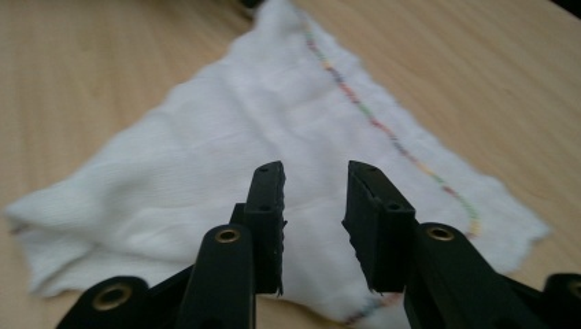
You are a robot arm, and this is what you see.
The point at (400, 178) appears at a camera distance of nineteen centimetres.
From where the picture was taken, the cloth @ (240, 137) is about eighteen centimetres away.
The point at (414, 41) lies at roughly twenty-seven centimetres from the camera.
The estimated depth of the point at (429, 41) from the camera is twenty-seven centimetres.
